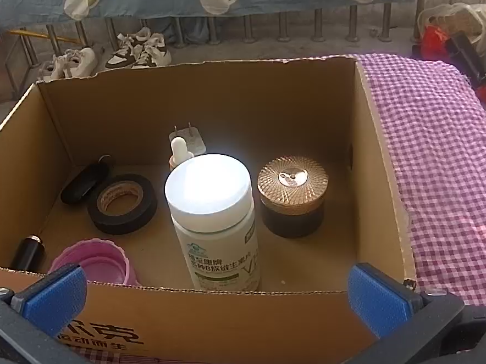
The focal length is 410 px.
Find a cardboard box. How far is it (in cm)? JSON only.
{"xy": [253, 113], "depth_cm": 35.3}
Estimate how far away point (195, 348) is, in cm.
23.6
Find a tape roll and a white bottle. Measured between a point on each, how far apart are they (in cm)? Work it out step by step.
Tape roll: pixel (125, 184), depth ≈ 37.4 cm
White bottle: pixel (210, 202), depth ≈ 22.3 cm
Offset across the image ≈ 8.2 cm
Depth offset = 37.4 − 22.3 = 15.1 cm
Straight-line distance = √(offset across the image² + depth offset²) = √(8.2² + 15.1²) = 17.2 cm
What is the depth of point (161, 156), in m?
0.40
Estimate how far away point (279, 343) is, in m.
0.22
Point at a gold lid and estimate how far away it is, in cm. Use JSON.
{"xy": [293, 184], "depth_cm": 30.7}
